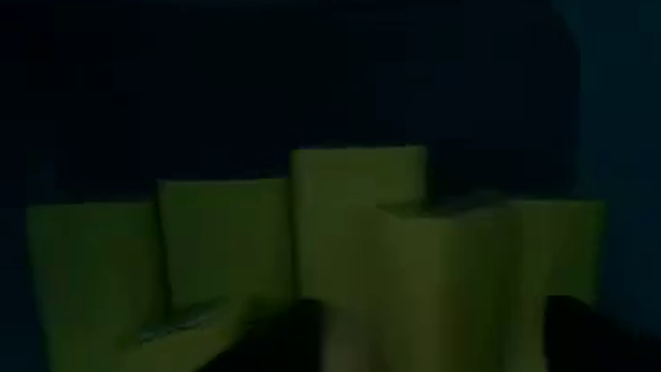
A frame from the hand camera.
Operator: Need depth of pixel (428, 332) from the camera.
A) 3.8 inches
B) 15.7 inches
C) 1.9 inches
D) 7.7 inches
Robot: A)
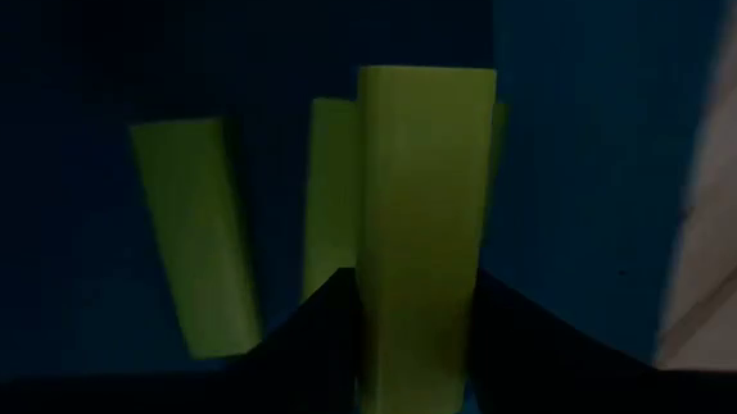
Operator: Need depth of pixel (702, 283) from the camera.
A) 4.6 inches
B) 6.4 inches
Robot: B)
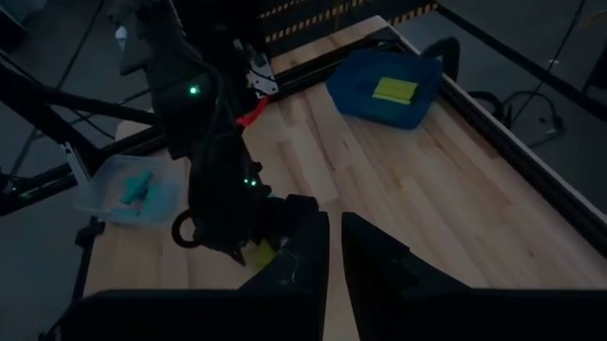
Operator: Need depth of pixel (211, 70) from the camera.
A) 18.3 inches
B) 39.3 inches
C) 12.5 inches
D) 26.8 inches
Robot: C)
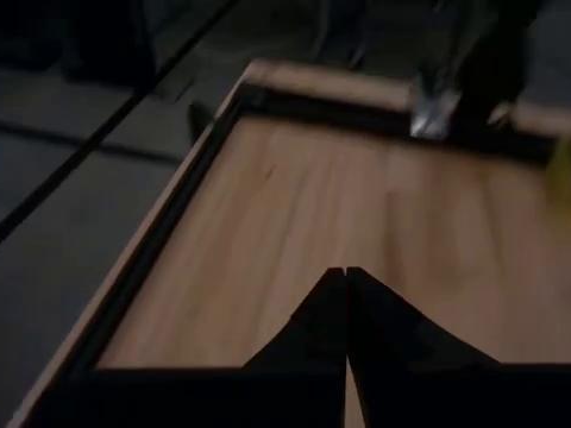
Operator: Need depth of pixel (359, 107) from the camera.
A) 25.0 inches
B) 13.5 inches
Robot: A)
